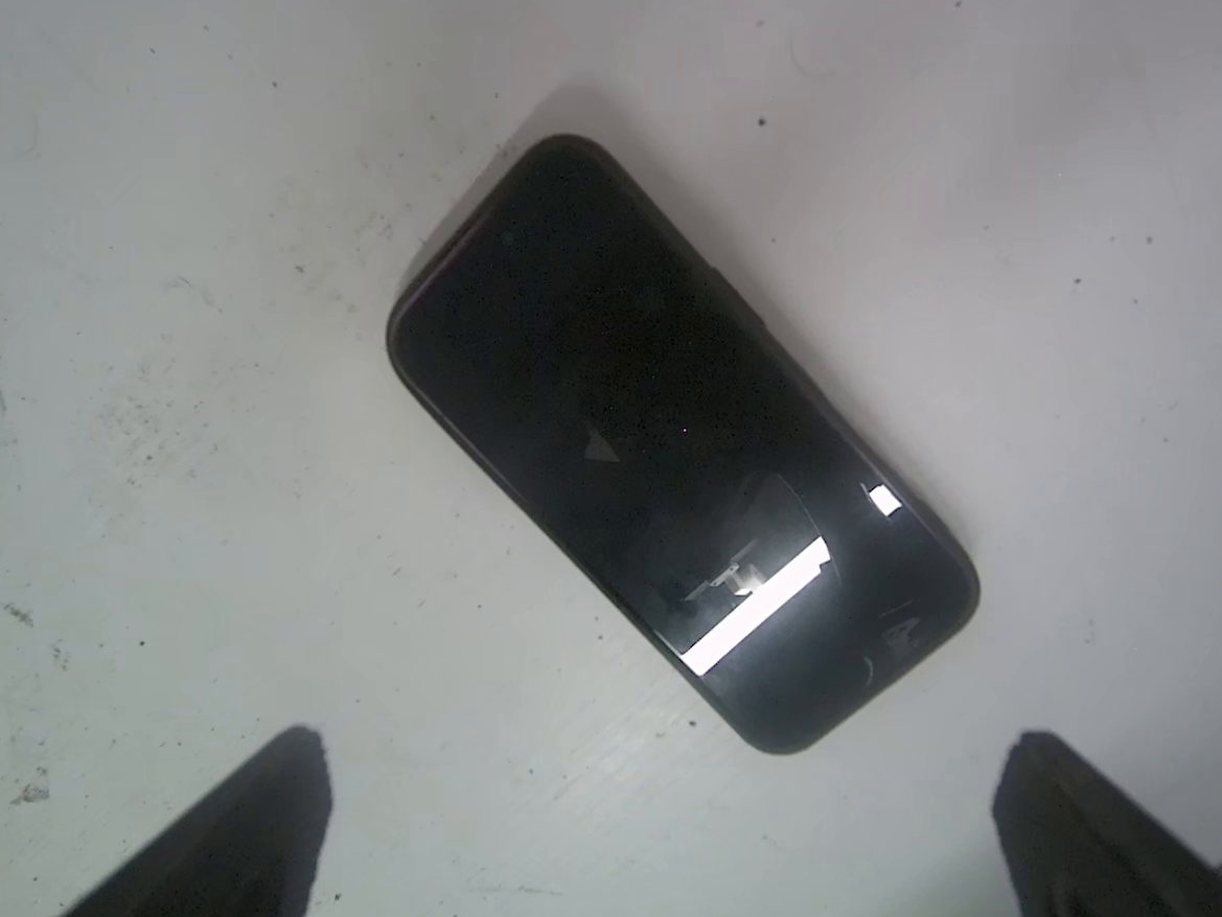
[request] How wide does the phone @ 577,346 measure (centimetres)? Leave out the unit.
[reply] 7.3
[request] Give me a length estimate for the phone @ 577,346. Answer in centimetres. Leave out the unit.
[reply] 15.0
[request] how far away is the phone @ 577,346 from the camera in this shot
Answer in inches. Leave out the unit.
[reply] 6.7
